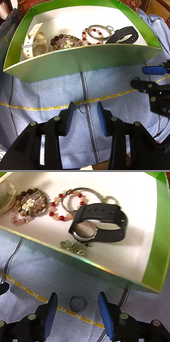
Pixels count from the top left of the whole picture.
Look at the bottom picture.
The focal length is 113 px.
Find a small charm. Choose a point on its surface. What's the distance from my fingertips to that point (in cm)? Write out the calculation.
Where the fingertips would meet: at (80, 297), depth ≈ 12.9 cm
Small charm: at (75, 247), depth ≈ 14.7 cm
Forward = object depth - fingertip depth = 14.7 - 12.9 = 1.8 cm
Right of the fingertips ≈ -0.7 cm
Down from the fingertips ≈ -6.2 cm
Total distance = sqrt(forward^2 + right^2 + down^2) = sqrt(1.8^2 + (-0.7)^2 + (-6.2)^2) = 6.5 cm
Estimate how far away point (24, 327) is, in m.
0.064
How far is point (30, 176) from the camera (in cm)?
18.4
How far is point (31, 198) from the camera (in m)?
0.164
